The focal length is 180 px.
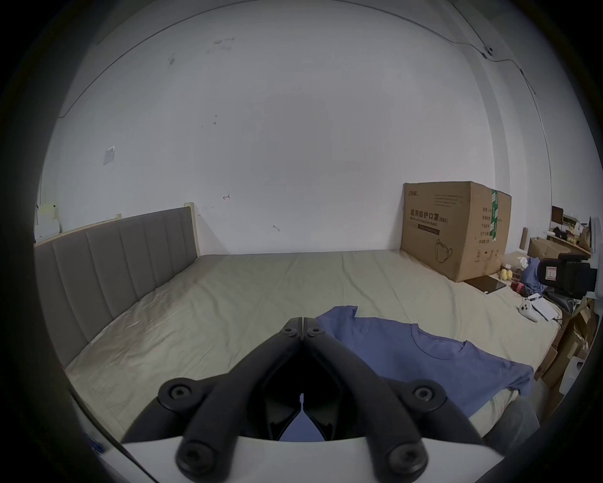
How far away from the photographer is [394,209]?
1172mm

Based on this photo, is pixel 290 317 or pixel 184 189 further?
pixel 184 189

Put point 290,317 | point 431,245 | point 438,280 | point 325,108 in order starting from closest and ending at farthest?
point 290,317 → point 438,280 → point 431,245 → point 325,108

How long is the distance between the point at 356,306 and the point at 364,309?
3.0cm

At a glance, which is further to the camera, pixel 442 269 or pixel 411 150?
pixel 411 150

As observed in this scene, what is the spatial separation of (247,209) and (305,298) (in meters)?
0.750

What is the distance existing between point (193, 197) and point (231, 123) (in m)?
0.579

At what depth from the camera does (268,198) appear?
111.9 centimetres

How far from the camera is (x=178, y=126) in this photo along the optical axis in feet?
3.064

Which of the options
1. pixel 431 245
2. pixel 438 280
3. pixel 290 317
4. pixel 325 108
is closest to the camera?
pixel 290 317

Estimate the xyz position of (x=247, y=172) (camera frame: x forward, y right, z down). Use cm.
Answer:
(106.8, -35.7, -45.4)

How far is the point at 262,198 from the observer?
111.6 centimetres

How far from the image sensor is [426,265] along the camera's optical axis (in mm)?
889

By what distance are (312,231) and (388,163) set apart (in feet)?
2.407

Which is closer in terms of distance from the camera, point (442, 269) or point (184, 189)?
point (442, 269)

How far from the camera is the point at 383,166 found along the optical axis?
1.089 m

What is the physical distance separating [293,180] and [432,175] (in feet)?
3.636

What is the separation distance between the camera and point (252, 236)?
1175 millimetres

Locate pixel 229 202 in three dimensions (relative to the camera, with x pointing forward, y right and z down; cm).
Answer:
(110.9, -48.6, -26.8)

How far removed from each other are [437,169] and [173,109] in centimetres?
215.1

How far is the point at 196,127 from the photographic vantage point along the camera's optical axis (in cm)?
95.4

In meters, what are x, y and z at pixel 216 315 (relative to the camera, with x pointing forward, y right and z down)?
(0.517, -0.284, 0.244)

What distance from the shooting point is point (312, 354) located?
0.252ft
